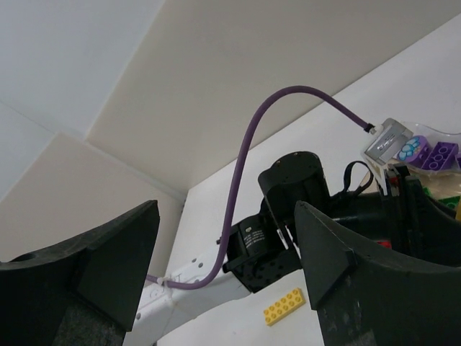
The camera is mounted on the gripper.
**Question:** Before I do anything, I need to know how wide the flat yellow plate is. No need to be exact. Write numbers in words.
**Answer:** three centimetres

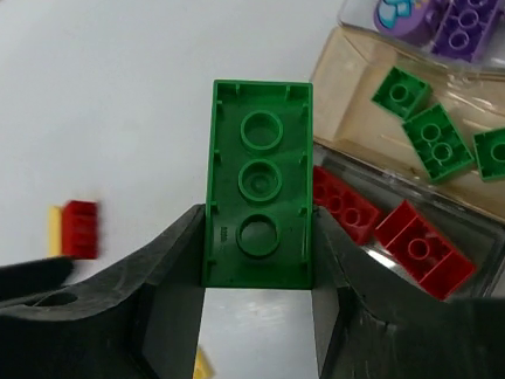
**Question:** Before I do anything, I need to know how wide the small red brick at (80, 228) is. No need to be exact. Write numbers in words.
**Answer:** three centimetres

